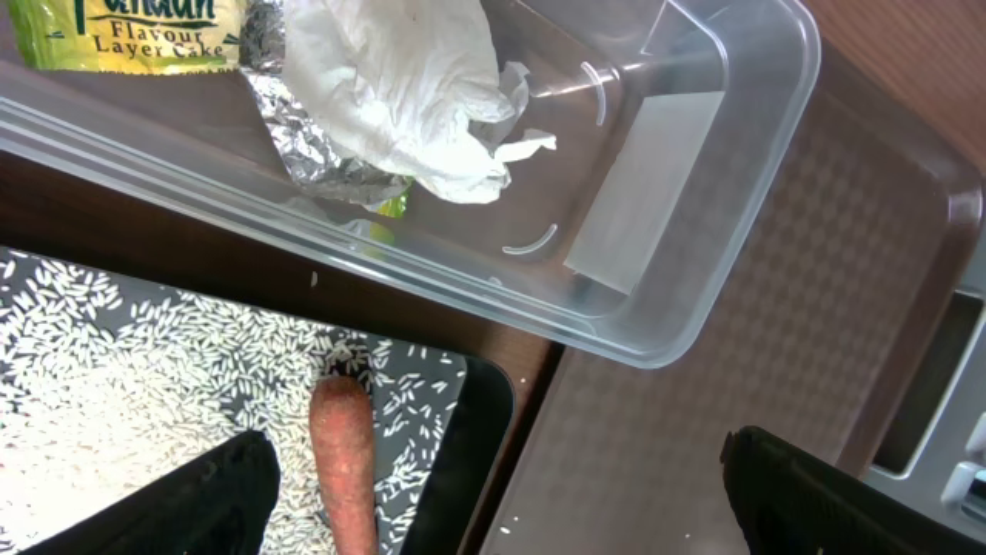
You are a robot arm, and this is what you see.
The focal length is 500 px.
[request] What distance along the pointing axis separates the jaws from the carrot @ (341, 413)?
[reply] ~9.3 centimeters.
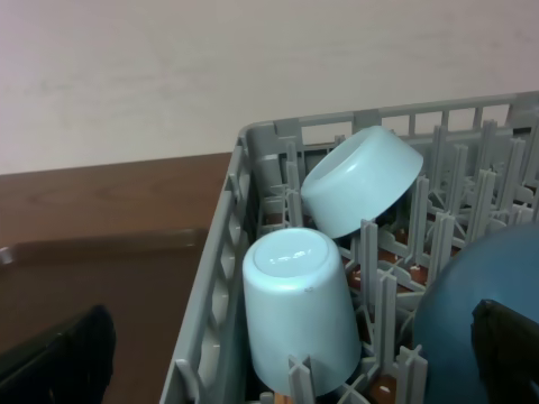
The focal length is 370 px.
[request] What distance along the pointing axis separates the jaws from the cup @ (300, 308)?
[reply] ~8.1 centimeters.
